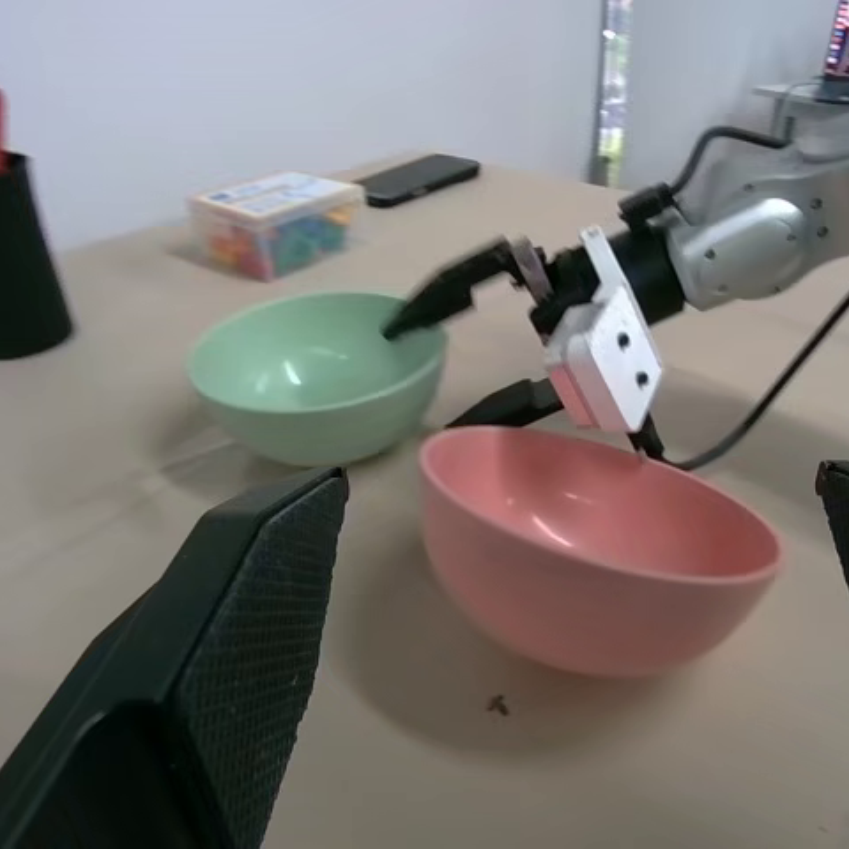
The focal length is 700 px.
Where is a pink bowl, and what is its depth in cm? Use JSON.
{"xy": [616, 582], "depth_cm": 20.5}
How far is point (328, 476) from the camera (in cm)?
9.7
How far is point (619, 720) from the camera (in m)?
0.256
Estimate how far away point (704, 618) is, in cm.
22.0
